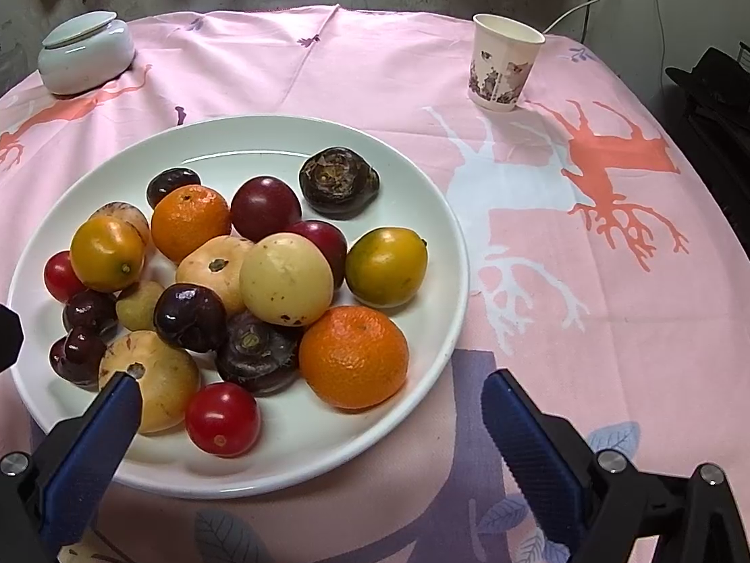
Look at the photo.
[request] Grasp planning: width of the small fruit at pixel column 354, row 354, in millimeters? Leave out the unit.
[reply] 42
[request] Tell me the distance between the white plate at pixel column 306, row 440 and the small fruit at pixel column 354, row 354. In millimeters, please. Leave out the unit.
[reply] 44
[request] Give the depth of the pale fruit at pixel column 167, row 376 relative to the camera. In millimeters, please. Leave out the unit.
[reply] 157
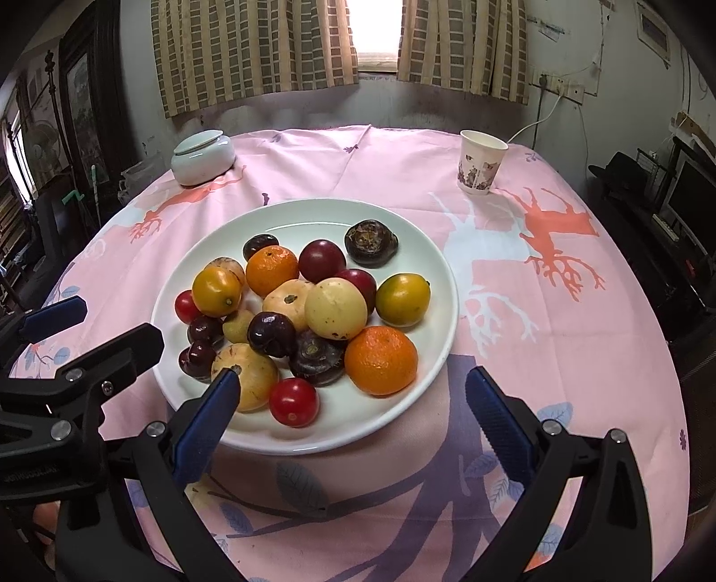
[request] Tell me the distance between the white plate at pixel column 349, row 415 and the cloth at pixel column 558, row 318. In millimeters, please. Leave out the unit.
[reply] 203
[request] Give the depth of the small fruit at pixel column 381, row 358 relative to the camera. In millimeters, please. Leave out the unit.
[reply] 154
